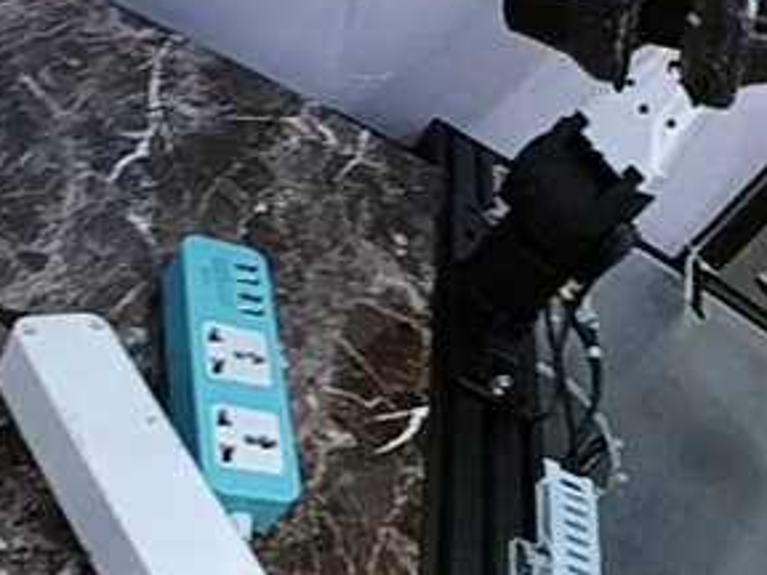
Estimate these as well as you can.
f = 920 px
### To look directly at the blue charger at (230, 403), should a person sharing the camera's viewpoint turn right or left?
Left

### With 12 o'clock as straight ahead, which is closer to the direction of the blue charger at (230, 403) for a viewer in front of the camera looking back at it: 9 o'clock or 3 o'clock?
3 o'clock

